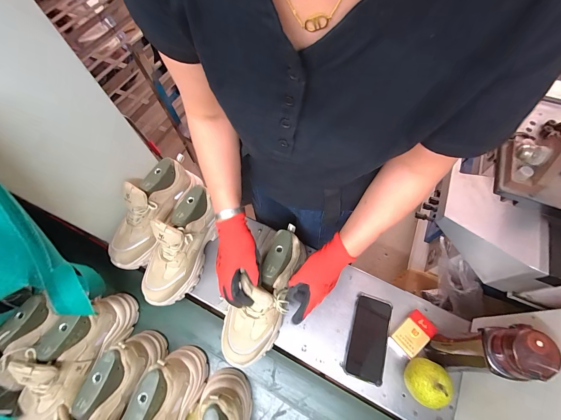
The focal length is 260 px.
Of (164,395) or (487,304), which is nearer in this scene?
(164,395)

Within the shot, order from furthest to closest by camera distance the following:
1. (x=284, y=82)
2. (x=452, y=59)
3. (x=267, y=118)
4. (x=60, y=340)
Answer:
(x=60, y=340)
(x=267, y=118)
(x=284, y=82)
(x=452, y=59)

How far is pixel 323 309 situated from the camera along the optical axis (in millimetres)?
609

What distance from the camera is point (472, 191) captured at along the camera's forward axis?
21.45 inches

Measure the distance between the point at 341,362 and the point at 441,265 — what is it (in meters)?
0.52

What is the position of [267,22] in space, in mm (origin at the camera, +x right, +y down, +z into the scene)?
(-9, -132, 184)

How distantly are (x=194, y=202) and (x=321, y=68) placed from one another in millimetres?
444

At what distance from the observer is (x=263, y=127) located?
29.9cm

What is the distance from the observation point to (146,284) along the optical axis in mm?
579

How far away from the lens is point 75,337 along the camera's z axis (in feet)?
1.74

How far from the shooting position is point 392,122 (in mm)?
252

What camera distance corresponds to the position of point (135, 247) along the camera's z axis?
61.6cm

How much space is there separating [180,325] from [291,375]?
12.65 inches

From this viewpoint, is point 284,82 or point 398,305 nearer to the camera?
point 284,82

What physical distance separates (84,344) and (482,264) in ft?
2.66

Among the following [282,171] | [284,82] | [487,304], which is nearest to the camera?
[284,82]

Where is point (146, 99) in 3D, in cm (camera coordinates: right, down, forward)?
(-78.2, -64.3, 152.1)

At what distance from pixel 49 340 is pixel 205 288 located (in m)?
0.30

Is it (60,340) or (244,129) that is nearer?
(244,129)

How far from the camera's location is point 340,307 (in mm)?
607

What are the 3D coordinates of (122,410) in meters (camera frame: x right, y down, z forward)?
(-0.311, 0.395, 0.514)

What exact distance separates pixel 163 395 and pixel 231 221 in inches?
13.89

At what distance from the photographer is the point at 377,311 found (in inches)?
23.26
